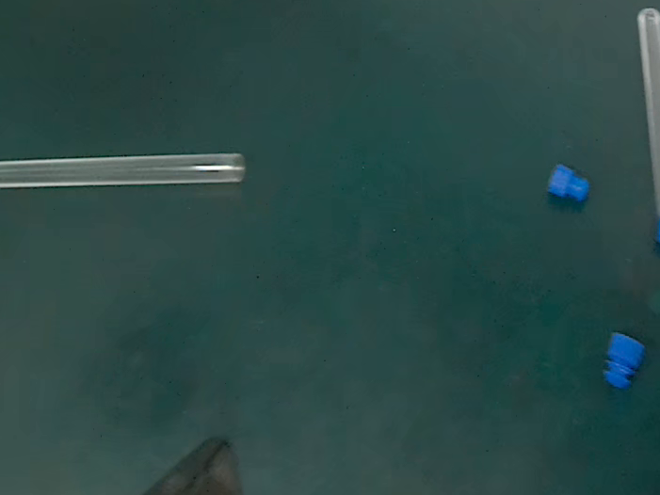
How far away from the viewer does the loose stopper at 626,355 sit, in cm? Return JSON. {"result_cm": 29.6}
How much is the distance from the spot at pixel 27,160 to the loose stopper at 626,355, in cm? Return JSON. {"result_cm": 36.5}
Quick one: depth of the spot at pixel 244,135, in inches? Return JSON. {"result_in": 16.6}
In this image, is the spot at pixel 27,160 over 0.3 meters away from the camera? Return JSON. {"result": true}
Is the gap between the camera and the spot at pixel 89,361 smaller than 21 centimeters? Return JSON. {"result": false}
